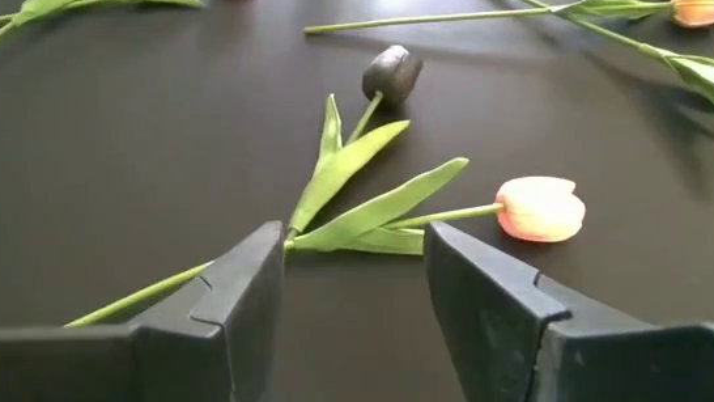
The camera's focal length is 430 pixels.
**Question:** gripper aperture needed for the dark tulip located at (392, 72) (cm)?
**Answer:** Maybe 3.4 cm.

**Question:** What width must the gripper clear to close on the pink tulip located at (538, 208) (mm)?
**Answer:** I'd put it at 45 mm.

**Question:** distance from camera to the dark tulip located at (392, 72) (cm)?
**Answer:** It's 28.1 cm away.

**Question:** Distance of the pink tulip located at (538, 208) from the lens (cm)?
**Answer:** I'd say 22.5 cm.

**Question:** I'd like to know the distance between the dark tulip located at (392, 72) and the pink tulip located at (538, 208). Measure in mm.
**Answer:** I get 122 mm.

